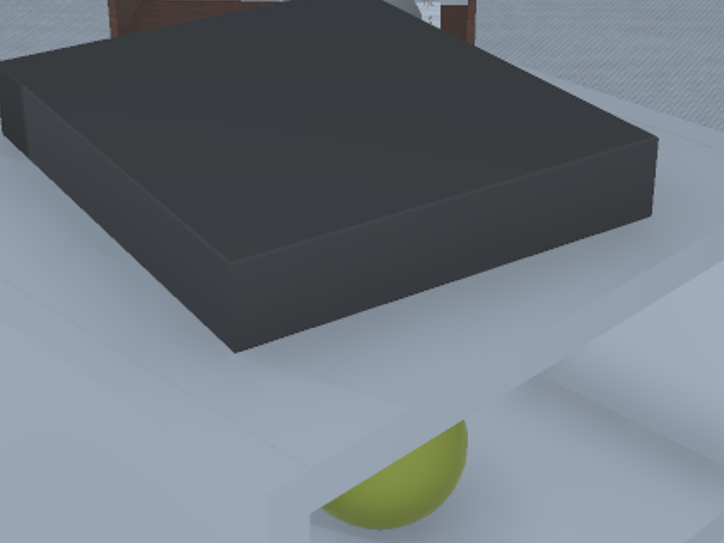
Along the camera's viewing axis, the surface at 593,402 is 26.9 in out.
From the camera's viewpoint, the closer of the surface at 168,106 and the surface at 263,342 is the surface at 263,342.
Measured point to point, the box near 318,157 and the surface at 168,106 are 2.8 in apart.
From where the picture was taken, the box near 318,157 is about 19.9 in away.
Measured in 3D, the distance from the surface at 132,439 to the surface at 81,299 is 2.6 in.
